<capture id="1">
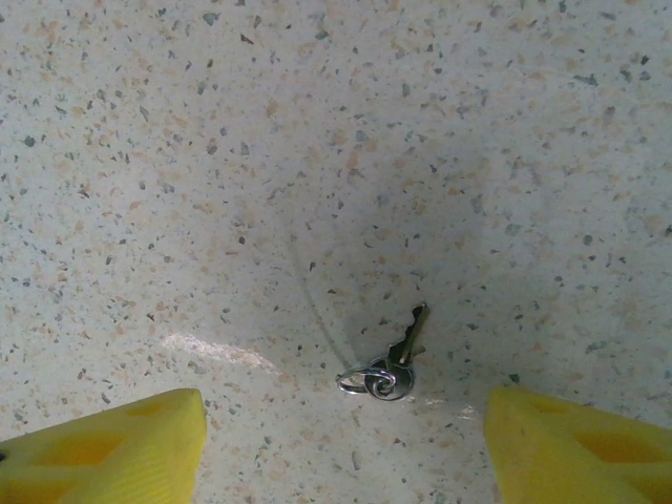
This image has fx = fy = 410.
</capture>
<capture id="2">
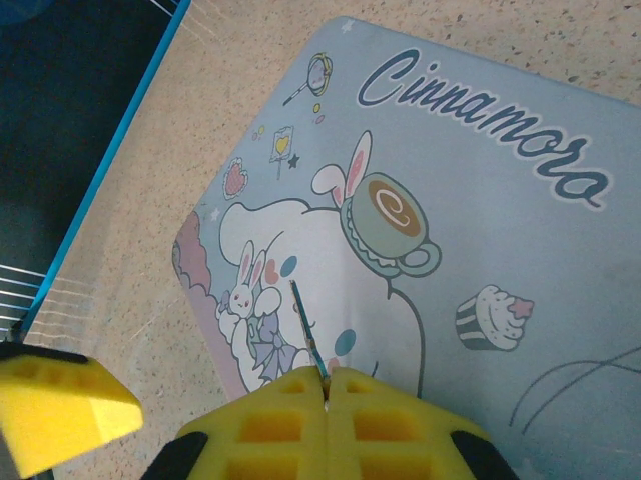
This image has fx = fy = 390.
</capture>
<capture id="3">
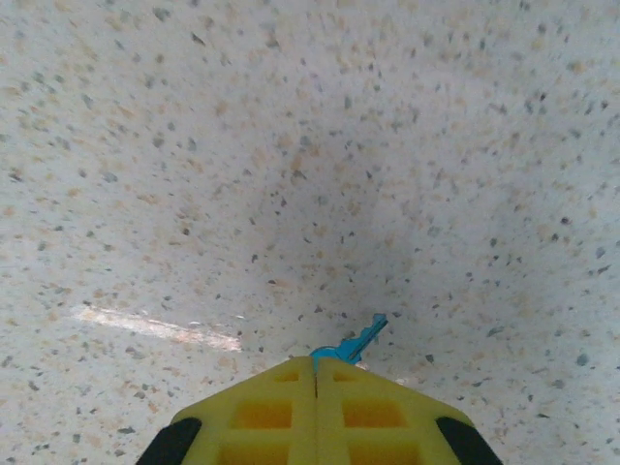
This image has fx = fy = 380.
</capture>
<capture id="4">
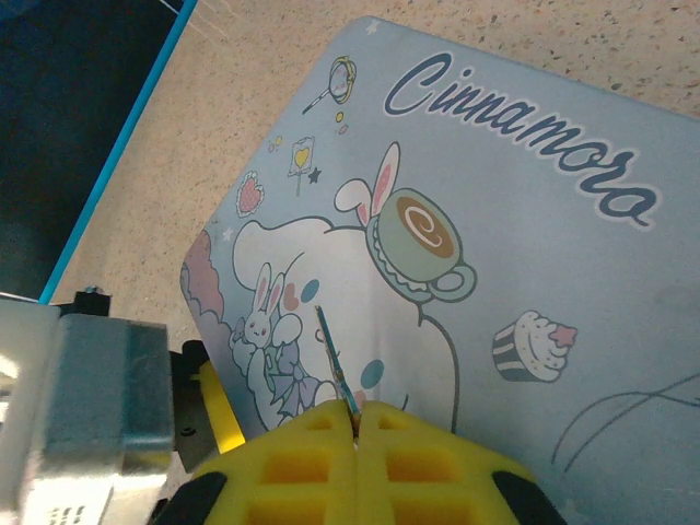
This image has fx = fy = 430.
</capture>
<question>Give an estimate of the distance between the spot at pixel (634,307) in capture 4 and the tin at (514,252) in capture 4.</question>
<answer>1 in</answer>
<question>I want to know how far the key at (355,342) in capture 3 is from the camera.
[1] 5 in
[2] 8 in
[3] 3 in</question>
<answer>1</answer>
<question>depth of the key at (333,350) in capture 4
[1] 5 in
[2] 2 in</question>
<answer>1</answer>
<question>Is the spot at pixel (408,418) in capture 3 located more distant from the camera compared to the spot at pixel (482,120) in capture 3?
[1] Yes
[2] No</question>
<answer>2</answer>
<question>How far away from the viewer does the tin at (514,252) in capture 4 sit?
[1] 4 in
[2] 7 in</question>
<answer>1</answer>
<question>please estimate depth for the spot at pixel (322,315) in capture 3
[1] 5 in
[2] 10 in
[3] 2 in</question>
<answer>1</answer>
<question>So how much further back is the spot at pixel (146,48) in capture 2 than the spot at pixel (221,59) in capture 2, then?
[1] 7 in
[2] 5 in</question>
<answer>1</answer>
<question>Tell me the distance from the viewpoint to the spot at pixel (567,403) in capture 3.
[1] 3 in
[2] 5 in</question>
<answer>2</answer>
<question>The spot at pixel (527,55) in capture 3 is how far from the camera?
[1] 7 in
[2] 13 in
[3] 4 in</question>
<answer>3</answer>
